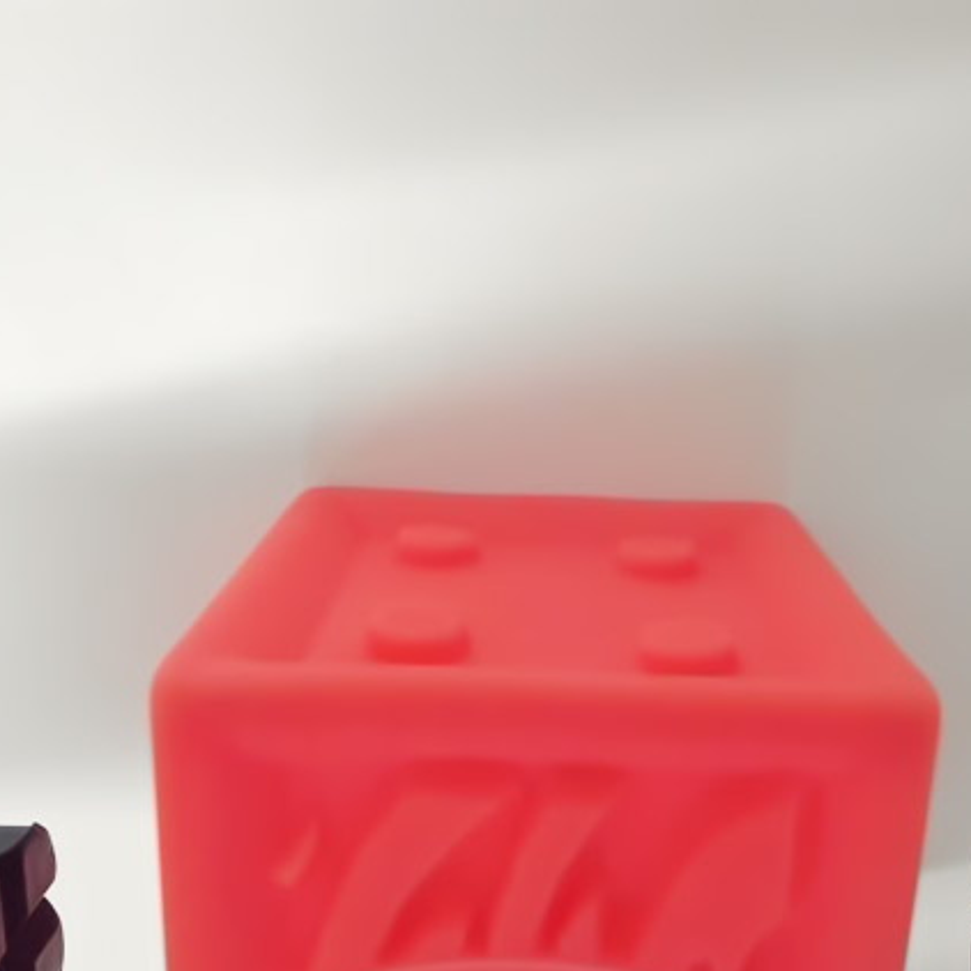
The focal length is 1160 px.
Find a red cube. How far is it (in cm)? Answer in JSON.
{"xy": [541, 788], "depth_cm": 8.3}
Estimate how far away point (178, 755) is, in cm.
8.0
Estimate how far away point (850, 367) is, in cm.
12.5
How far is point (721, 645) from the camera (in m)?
0.089
